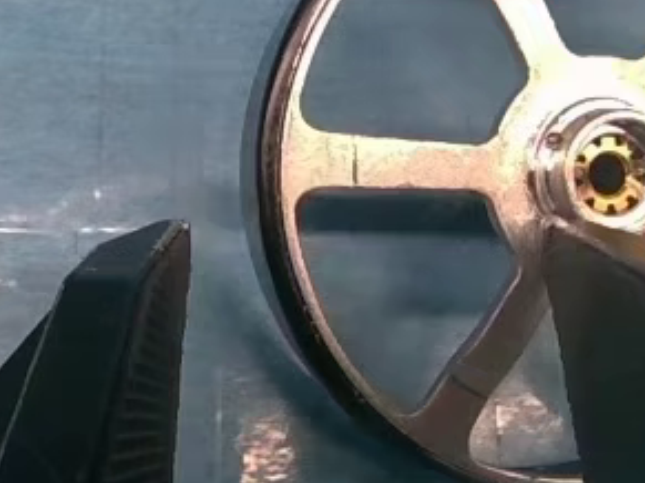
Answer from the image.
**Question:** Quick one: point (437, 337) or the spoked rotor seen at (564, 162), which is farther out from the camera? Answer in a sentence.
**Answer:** Point (437, 337) is more distant.

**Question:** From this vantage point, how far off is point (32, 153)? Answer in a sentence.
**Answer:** Its depth is about 0.125 m.

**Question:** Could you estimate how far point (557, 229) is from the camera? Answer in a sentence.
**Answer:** Point (557, 229) sits about 0.100 m away.

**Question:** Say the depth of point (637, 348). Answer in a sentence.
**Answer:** It's roughly 0.082 m from the lens.

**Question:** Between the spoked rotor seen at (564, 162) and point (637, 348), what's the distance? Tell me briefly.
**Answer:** About 0.032 m, straight-line.

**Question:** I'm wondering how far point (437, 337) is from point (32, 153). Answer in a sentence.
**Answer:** I get 0.065 m.

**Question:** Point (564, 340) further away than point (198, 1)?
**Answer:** no

